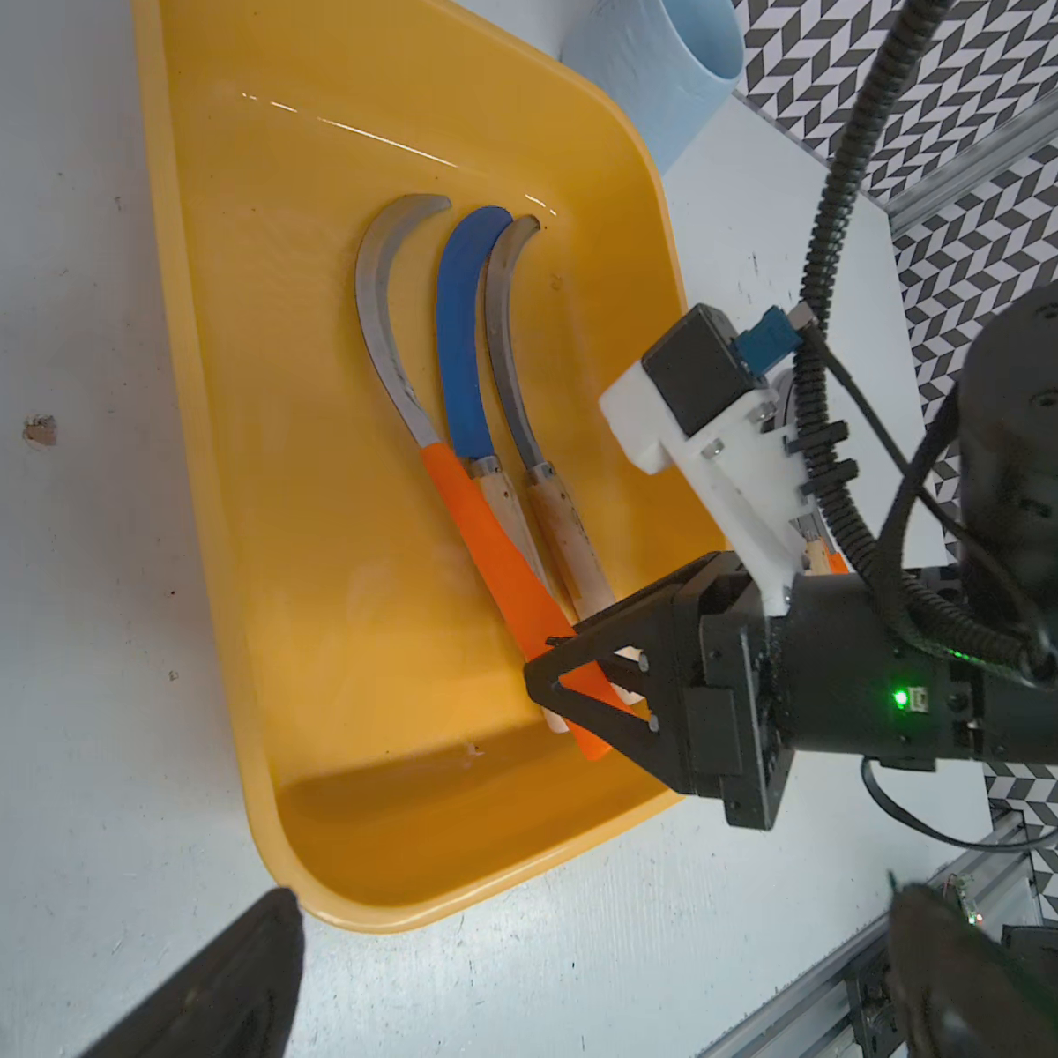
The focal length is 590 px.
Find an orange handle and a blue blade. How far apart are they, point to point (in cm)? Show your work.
Orange handle: at (531, 611), depth ~ 27.0 cm
Blue blade: at (473, 240), depth ~ 32.7 cm
Offset in the image plane ~ 19.1 cm
Depth offset = 32.7 - 27.0 = 5.7 cm
Straight-line distance = sqrt(offset in the image plane**2 + depth offset**2) = sqrt(19.1**2 + 5.7**2) = 19.9 cm
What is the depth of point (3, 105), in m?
0.222
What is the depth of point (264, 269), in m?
0.268
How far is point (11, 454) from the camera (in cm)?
20.8
